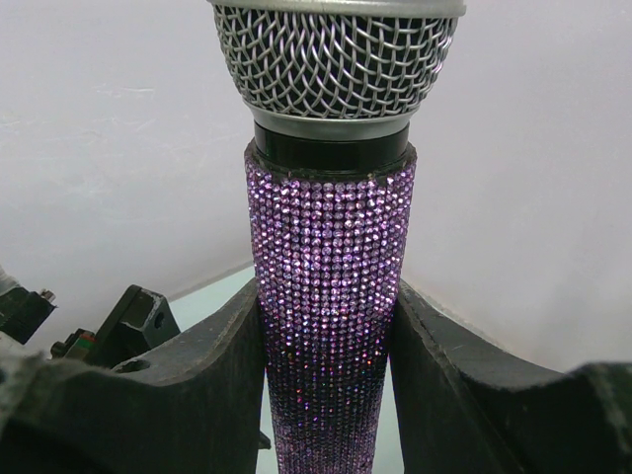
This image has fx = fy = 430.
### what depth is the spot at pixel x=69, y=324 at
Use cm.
68.4 centimetres

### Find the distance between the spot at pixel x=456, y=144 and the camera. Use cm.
62.7 centimetres

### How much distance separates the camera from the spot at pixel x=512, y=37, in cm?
51.6 centimetres

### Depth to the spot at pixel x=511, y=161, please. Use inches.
22.6 inches

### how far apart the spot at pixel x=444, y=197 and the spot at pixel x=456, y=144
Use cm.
8.8 centimetres

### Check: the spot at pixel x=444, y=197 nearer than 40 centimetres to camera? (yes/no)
No

